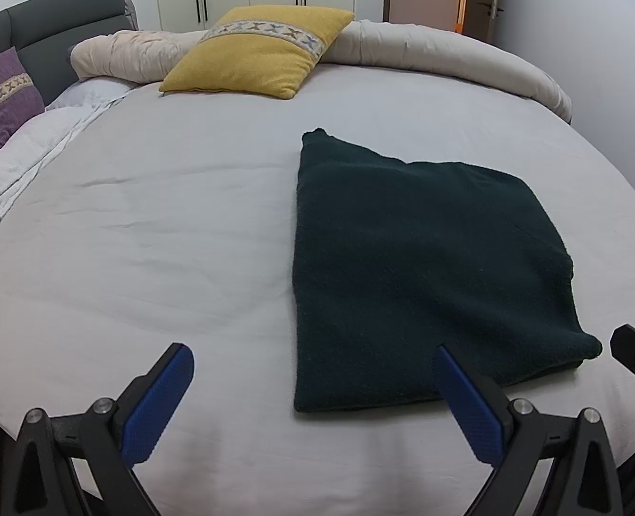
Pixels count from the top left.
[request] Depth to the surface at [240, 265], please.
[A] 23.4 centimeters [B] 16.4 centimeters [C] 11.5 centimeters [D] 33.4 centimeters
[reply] [A]
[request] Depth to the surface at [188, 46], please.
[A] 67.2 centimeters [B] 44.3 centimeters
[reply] [A]
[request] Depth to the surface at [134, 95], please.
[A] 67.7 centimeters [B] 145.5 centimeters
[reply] [A]
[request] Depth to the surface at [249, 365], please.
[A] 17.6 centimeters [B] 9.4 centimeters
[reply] [A]
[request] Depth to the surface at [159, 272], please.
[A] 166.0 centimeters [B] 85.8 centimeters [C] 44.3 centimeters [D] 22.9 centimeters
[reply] [D]
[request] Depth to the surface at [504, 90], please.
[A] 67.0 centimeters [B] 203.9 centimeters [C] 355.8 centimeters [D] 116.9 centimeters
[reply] [A]
